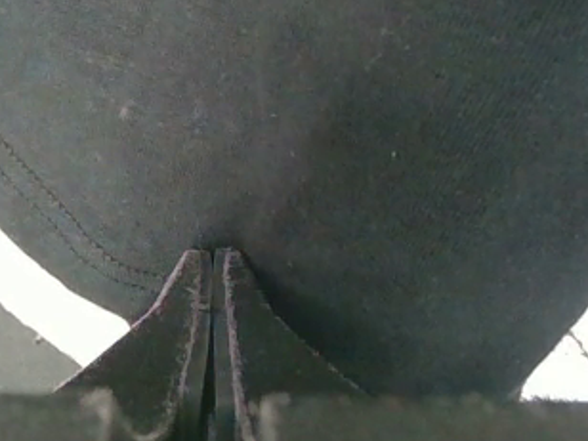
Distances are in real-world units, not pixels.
**how far away is pixel (180, 386) from pixel (411, 27)**
Approximately 59 millimetres.

**Is pixel (123, 23) or is pixel (411, 27) the farther one from the camera?**
Pixel (123, 23).

**For this image, determine the depth of pixel (180, 386).**
Approximately 83 millimetres.

